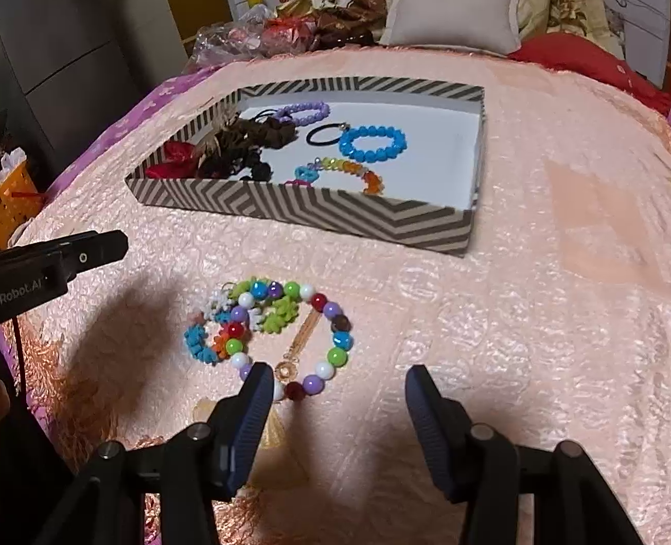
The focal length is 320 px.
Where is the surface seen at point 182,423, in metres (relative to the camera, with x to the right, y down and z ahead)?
(-0.084, 0.081, 0.143)

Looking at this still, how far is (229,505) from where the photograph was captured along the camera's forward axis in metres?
0.112

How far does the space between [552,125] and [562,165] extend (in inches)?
4.09

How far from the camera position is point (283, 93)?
1.228 feet

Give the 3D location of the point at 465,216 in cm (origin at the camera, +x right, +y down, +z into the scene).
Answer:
(6.9, -3.0, 15.6)

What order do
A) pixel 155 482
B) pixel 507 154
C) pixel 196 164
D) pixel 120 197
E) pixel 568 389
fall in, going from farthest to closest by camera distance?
pixel 120 197, pixel 196 164, pixel 507 154, pixel 568 389, pixel 155 482

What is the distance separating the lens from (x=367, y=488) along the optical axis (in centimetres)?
11.2

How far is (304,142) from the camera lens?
30.1 centimetres

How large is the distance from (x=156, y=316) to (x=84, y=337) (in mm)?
83

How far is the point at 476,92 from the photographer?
27.7cm

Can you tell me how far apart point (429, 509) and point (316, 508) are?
4.9 cm

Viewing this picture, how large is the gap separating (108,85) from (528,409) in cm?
171.8

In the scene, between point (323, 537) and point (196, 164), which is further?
point (196, 164)

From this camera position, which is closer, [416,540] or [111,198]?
[416,540]

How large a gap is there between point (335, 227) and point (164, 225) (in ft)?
0.557

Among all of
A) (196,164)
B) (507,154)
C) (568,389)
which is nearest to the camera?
(568,389)

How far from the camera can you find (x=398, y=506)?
0.343 ft

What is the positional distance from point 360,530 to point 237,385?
9.7cm

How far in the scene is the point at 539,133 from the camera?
0.269 m

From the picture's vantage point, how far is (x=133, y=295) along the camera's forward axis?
0.692 ft

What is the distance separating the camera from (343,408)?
13.8cm

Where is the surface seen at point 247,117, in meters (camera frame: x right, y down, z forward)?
(-0.121, -0.217, 0.388)

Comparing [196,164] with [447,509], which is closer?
[447,509]
